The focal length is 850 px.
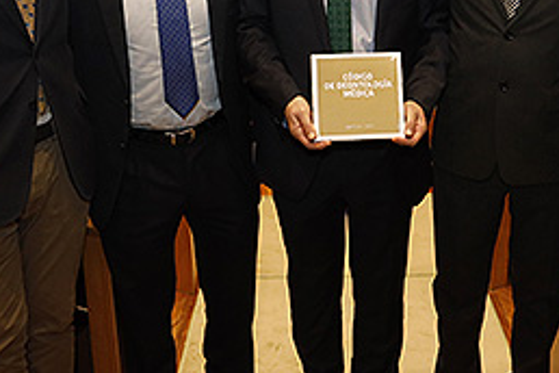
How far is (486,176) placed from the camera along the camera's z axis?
2.27 metres

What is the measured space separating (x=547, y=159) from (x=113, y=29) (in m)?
1.18

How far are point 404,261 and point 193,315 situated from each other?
4.79ft

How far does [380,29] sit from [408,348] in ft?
5.24

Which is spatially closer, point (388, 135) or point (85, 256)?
point (388, 135)

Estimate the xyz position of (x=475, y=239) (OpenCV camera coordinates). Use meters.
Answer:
(0.55, 0.15, 2.38)

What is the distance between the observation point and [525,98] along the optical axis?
2160 millimetres

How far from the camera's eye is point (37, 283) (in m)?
2.34

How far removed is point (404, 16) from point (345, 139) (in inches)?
15.5

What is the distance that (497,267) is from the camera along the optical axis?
3.77 m

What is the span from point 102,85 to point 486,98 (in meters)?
1.00

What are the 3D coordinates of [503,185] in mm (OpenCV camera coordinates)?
(614, -2, 2288)

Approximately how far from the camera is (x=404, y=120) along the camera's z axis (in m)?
2.12

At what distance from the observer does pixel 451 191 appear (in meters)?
2.36

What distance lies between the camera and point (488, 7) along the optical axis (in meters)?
2.16

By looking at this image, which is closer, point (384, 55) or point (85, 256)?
point (384, 55)

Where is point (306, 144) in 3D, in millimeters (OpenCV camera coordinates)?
(69, -106, 2122)

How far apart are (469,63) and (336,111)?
1.31 ft

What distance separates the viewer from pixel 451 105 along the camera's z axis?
2.27m

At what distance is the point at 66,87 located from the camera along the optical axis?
2180 millimetres
